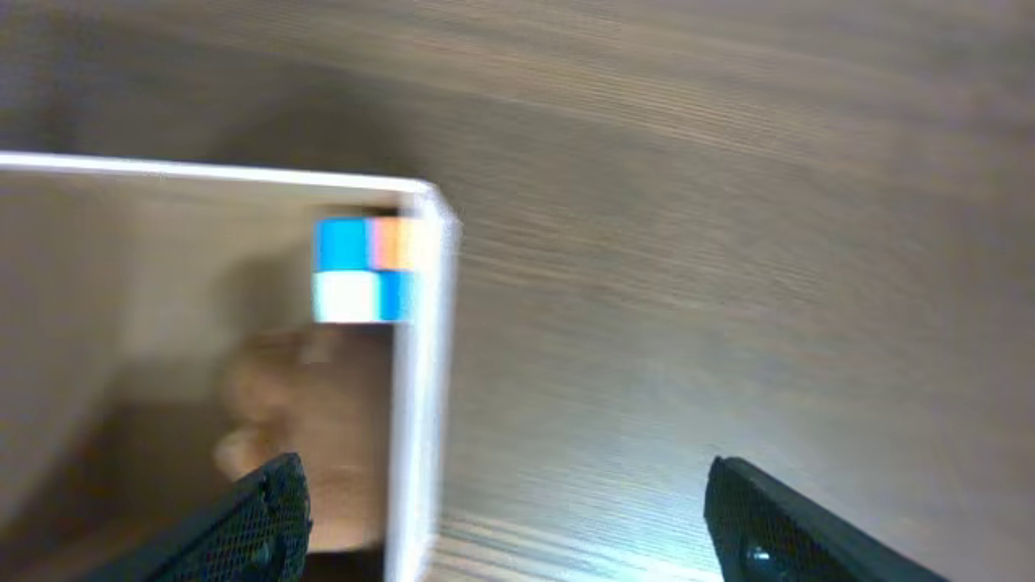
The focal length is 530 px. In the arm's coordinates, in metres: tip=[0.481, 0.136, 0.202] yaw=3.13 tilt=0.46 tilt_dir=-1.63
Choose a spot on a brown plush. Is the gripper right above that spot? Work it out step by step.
Brown plush: pixel (308, 390)
Spot straight below the gripper: (506, 361)
Gap right in the image: about -0.089 m
Gap up in the image: about -0.007 m
Image right, in the arm's axes = (cos(yaw), sin(yaw)) = (cos(3.13), sin(3.13)) = (-1.000, 0.012)
Image up, in the arm's axes = (-sin(yaw), cos(yaw)) = (-0.012, -1.000)
Move = gap right * image right + gap up * image up = -0.089 * (-1.000, 0.012) + (-0.007) * (-0.012, -1.000) = (0.089, 0.006) m
Target = tip + move = (0.481, 0.136) + (0.089, 0.006) = (0.570, 0.142) m
Length of the move = sqrt(0.089^2 + 0.006^2) = 0.089 m
Lined up (within 0.02 m)? 0.089 >= 0.02, so no
